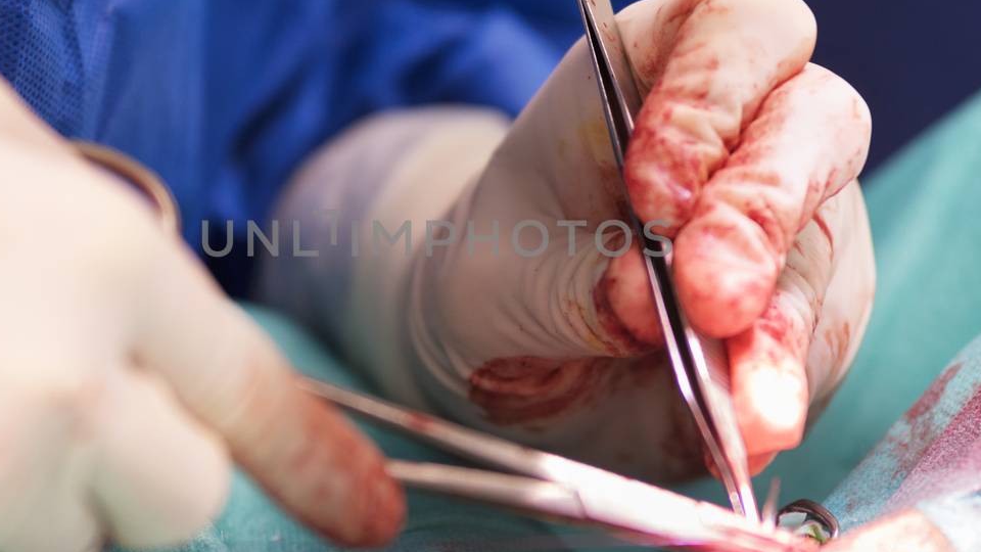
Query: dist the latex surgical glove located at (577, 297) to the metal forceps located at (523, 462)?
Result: 2.1 in
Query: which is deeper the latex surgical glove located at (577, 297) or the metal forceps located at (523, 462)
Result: the latex surgical glove
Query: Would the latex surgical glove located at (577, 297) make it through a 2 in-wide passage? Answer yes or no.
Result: no
